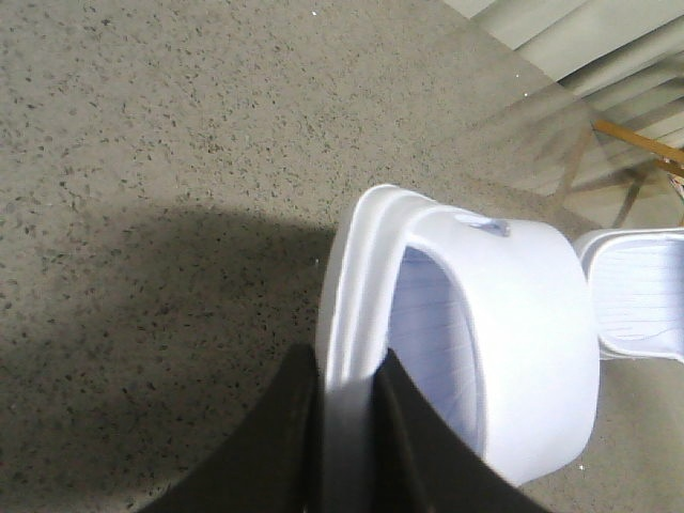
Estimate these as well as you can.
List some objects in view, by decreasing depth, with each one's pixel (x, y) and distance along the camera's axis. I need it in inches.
- white slipper: [635, 278]; 10.5 in
- white slipper: [491, 320]; 5.4 in

